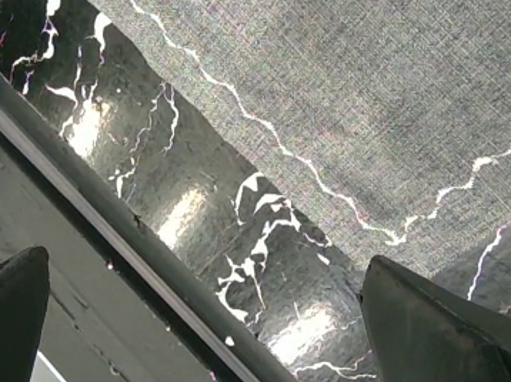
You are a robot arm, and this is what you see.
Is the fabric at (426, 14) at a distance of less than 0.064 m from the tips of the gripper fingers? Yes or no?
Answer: no
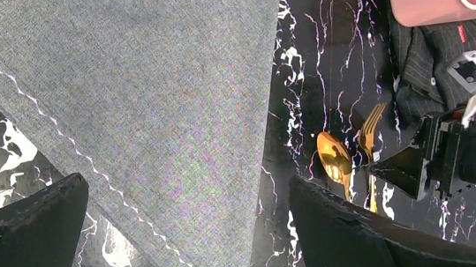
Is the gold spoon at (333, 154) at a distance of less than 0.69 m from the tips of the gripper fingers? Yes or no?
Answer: yes
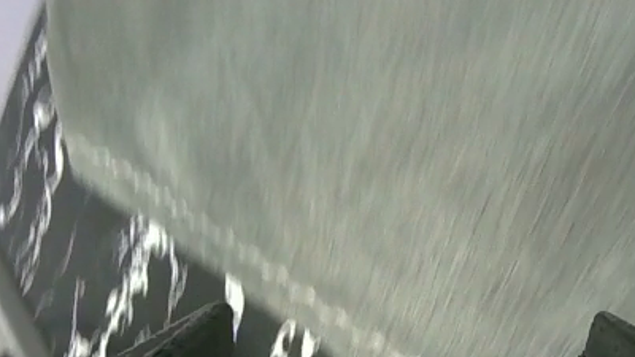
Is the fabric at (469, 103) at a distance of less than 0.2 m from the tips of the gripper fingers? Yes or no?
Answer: yes
